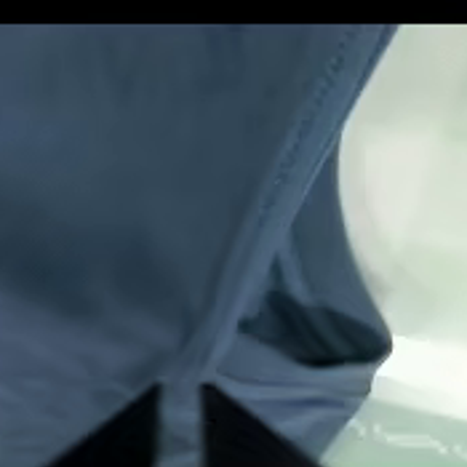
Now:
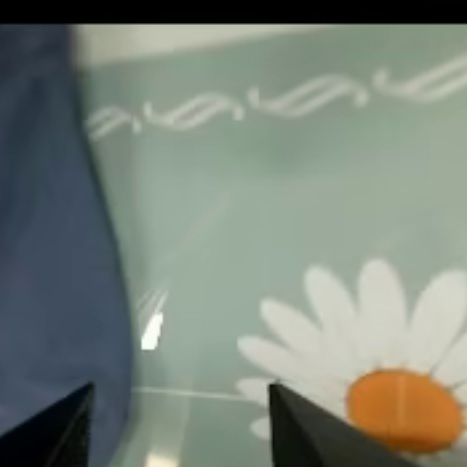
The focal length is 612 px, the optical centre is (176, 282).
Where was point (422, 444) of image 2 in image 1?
out of view
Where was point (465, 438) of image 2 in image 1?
out of view
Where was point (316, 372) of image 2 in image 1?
out of view
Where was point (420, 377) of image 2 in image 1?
out of view
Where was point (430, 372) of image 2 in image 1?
out of view
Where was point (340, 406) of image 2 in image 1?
out of view
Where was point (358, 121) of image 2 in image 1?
out of view
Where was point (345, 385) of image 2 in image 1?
out of view
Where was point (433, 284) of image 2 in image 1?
out of view
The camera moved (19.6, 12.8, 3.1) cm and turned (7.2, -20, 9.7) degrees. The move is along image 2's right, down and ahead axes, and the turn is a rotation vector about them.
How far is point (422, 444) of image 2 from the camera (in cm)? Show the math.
In image 1: out of view, so can't triangulate
Estimated depth ~ 21.1 cm
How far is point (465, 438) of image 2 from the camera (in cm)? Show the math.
In image 1: out of view, so can't triangulate
Estimated depth ~ 20.2 cm
